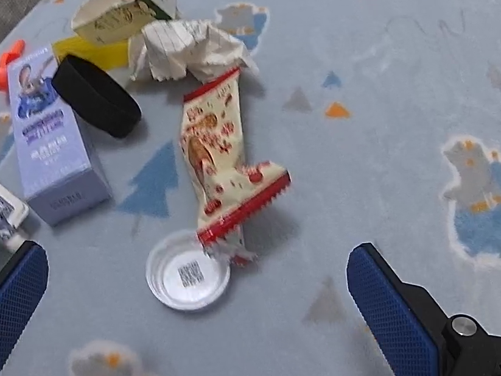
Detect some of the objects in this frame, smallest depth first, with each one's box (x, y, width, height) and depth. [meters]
red cream snack packet: [180, 68, 110, 178]; 0.156 m
white plastic lid: [146, 230, 85, 81]; 0.179 m
purple box: [7, 48, 103, 177]; 0.190 m
crumpled white paper: [128, 20, 130, 62]; 0.227 m

